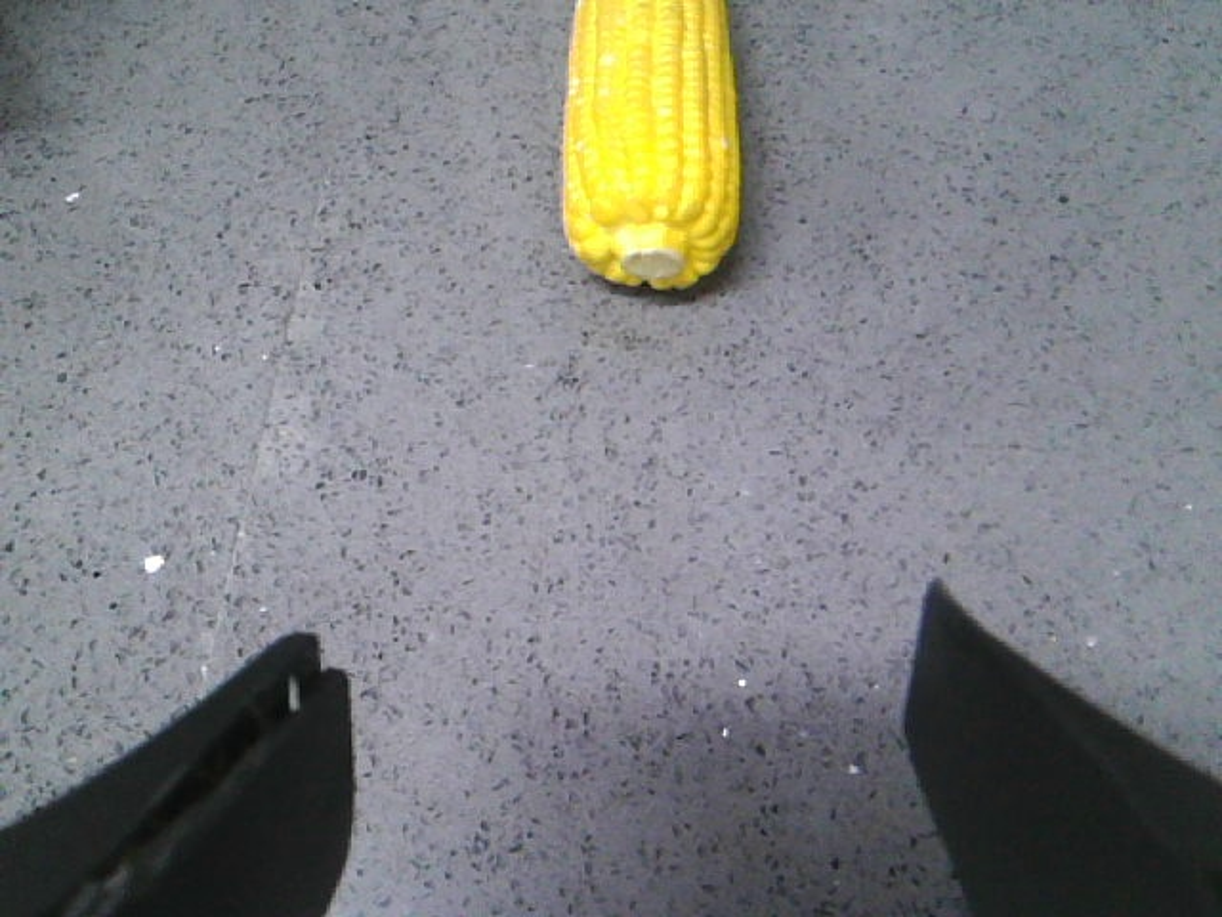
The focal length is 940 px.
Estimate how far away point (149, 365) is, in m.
0.277
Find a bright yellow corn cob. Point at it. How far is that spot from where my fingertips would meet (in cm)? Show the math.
Where the fingertips would meet: pixel (628, 694), depth: about 11.7 cm
Bright yellow corn cob: pixel (652, 113), depth: about 26.2 cm
Ahead = object depth - fingertip depth = 26.2 - 11.7 = 14.5 cm
Right of the fingertips: about 1.0 cm
Down from the fingertips: about -12.1 cm
Straight-line distance = sqrt(ahead^2 + right^2 + down^2) = sqrt(14.5^2 + 1.0^2 + (-12.1)^2) = 18.9 cm
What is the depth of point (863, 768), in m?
0.225
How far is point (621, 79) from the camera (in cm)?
26.8
